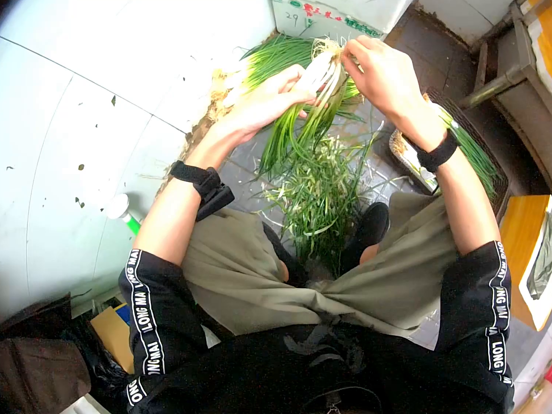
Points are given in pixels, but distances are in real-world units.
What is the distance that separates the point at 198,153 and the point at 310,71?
186 millimetres

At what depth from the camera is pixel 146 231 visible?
255mm

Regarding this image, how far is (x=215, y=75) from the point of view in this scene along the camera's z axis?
2.147 ft

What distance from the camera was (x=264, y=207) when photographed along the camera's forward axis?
79.3 centimetres

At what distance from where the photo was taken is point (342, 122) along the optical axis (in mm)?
754

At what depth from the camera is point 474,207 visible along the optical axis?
20.1cm

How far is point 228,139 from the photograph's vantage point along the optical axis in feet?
0.874

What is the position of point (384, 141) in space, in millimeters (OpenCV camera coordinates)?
(409, -253, 757)

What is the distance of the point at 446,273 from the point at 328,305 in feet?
0.747

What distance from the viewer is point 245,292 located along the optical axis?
0.351 metres

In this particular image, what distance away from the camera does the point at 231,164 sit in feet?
2.625

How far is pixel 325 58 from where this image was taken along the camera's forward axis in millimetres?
265

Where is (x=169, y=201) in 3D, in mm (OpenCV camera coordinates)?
(-134, -7, 258)

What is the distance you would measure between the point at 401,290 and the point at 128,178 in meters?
0.773

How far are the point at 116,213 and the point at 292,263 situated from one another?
59.6cm

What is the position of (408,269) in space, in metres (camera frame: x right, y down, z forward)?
(0.242, 0.114, 0.348)
